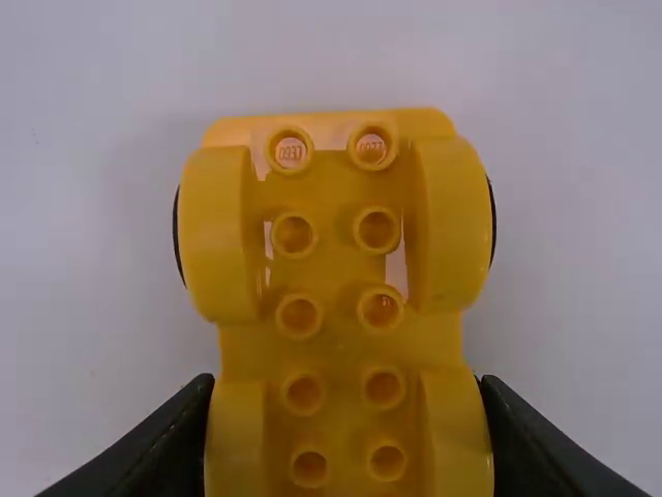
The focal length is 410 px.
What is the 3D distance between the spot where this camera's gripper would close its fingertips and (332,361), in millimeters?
21

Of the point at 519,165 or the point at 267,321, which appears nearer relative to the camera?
the point at 267,321

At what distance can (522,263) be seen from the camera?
10.6 cm

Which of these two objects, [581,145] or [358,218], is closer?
[358,218]

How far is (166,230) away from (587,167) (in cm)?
11.1

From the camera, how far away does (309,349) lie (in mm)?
79

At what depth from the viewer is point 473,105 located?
9.9cm

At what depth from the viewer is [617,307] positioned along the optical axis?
10.7 cm

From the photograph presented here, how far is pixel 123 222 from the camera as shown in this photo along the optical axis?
0.362 feet

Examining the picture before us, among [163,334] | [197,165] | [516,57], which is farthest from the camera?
[163,334]

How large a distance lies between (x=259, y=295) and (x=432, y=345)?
35 millimetres

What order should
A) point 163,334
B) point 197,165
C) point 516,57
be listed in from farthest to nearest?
point 163,334 → point 516,57 → point 197,165

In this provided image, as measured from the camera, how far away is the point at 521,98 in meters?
0.10

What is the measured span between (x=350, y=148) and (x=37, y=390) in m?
0.12

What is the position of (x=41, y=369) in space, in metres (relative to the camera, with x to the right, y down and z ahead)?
(-0.091, 0.035, 0.121)

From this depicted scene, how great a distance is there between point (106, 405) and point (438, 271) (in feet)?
0.37

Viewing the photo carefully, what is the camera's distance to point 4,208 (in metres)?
0.11

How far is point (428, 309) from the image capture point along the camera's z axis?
73 mm

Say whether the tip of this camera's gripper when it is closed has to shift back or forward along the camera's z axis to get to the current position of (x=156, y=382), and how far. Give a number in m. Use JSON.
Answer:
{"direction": "forward", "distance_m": 0.025}

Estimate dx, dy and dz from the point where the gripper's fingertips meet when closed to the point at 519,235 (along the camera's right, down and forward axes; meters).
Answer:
(0.046, -0.039, 0.010)

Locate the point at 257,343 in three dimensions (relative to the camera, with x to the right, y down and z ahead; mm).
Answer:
(-16, 18, 79)

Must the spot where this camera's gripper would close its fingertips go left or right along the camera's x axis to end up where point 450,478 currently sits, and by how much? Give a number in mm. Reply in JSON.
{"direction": "right", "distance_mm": 19}

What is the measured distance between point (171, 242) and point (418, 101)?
75 mm

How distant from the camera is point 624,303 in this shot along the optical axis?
0.11 metres

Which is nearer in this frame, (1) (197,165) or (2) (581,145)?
(1) (197,165)

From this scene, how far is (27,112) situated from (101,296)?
53 millimetres

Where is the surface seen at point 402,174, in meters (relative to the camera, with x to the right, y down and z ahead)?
(0.012, -0.015, 0.077)
